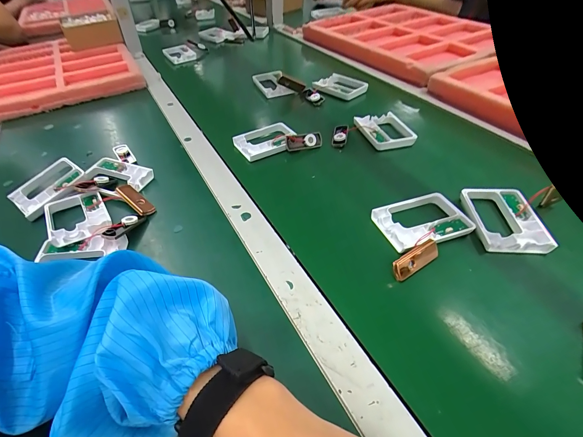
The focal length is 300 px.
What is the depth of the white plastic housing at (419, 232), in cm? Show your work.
Edges: (370, 214), (475, 228)
True span ~ 12.4 cm
Span in the image = sqrt((475 - 370)**2 + (228 - 214)**2) = 106 px
Depth = focal length * true span / span in the image = 300 * 12.4 / 106 = 35.1 cm
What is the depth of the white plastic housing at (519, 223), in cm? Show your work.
Edges: (461, 191), (557, 247)
True span ~ 13.0 cm
Span in the image = sqrt((557 - 461)**2 + (247 - 191)**2) = 111 px
Depth = focal length * true span / span in the image = 300 * 13.0 / 111 = 35.1 cm
